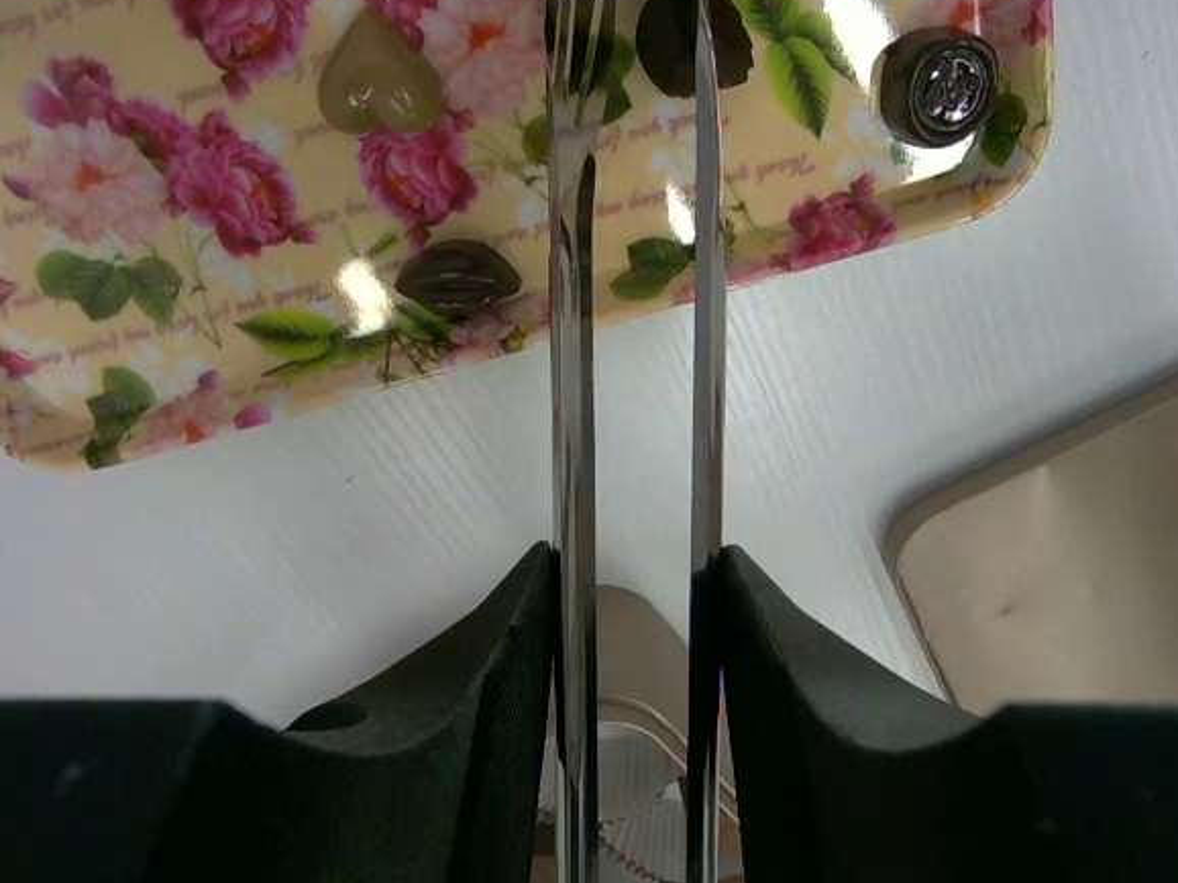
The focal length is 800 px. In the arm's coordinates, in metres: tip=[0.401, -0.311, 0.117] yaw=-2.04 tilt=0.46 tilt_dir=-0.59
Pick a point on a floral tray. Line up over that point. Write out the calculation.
Floral tray: at (166, 235)
Going straight down, the gripper lands at: (618, 390)
Error right in the picture ~ -0.118 m
Error up in the picture ~ 0.047 m
Picture right, in the arm's axes = (cos(yaw), sin(yaw)) = (cos(-2.04), sin(-2.04)) = (-0.452, -0.892)
Picture up, in the arm's axes = (-sin(yaw), cos(yaw)) = (0.892, -0.452)
Move = error right * picture right + error up * picture up = -0.118 * (-0.452, -0.892) + 0.047 * (0.892, -0.452) = (0.095, 0.084) m
Goal = tip + move = (0.401, -0.311) + (0.095, 0.084) = (0.496, -0.227) m
Length of the move = sqrt(0.095**2 + 0.084**2) = 0.127 m
Lined up before moving (within 0.02 m)? 0.127 >= 0.02, so no
